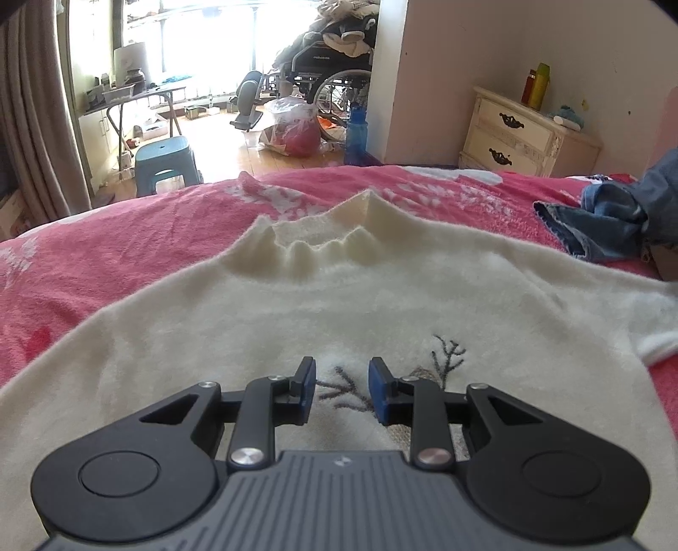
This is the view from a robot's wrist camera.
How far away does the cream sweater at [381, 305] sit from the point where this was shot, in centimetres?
about 23 cm
